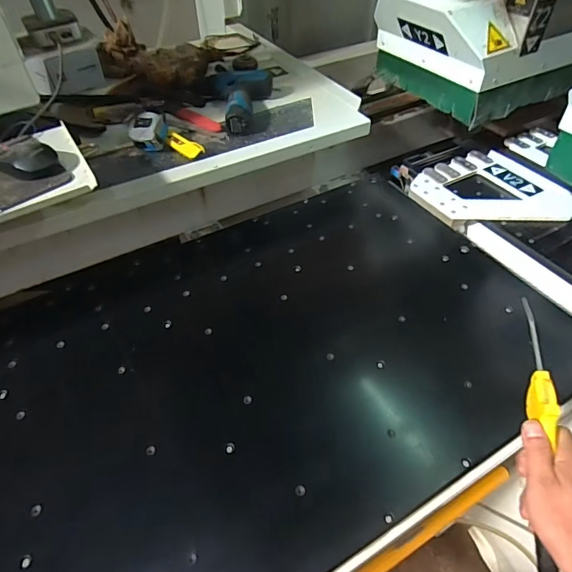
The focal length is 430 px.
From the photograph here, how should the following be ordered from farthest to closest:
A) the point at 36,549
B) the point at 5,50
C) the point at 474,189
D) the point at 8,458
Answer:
1. the point at 474,189
2. the point at 5,50
3. the point at 8,458
4. the point at 36,549

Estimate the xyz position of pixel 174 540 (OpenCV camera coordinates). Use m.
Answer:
(-0.126, 0.287, 0.483)

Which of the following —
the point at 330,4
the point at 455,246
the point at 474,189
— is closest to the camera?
the point at 455,246

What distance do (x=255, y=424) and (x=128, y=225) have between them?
26.45 inches

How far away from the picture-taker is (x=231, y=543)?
1.588ft

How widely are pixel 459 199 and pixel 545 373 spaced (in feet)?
1.69

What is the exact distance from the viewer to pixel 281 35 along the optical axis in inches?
63.28

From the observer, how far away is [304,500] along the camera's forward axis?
0.51 metres

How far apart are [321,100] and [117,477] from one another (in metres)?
0.82

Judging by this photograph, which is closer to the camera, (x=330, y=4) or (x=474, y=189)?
(x=474, y=189)

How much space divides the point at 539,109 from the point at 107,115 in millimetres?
1004

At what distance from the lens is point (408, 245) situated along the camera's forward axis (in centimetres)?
82.2

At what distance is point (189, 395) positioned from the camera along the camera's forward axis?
0.61 m

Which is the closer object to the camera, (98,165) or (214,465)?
(214,465)

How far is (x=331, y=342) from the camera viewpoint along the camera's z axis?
667 millimetres

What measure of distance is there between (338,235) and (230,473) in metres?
0.48

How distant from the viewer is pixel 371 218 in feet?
2.89

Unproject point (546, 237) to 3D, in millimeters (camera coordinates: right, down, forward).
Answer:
(494, -91, 811)

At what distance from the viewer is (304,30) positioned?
1.65 meters

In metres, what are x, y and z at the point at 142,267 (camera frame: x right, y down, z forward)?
(-0.260, -0.034, 0.774)

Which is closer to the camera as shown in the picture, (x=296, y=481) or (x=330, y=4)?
(x=296, y=481)

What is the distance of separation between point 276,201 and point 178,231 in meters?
0.35

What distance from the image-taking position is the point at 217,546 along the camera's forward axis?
0.48 m
